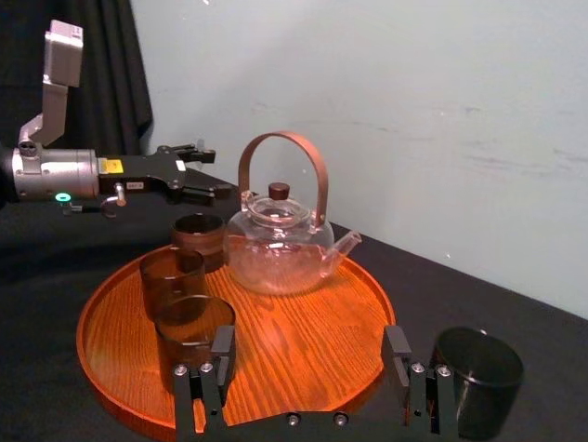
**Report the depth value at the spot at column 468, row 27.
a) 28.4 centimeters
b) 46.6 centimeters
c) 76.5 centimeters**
b) 46.6 centimeters

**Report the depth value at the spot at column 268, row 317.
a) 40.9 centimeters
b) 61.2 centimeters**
a) 40.9 centimeters

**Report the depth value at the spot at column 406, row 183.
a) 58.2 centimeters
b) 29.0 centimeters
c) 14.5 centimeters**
a) 58.2 centimeters

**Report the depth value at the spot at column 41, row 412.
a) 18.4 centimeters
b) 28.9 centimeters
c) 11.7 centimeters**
b) 28.9 centimeters

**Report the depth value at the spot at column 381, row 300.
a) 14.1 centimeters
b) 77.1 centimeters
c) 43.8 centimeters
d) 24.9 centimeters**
c) 43.8 centimeters

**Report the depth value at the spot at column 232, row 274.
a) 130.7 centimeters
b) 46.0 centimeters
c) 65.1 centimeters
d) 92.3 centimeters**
b) 46.0 centimeters

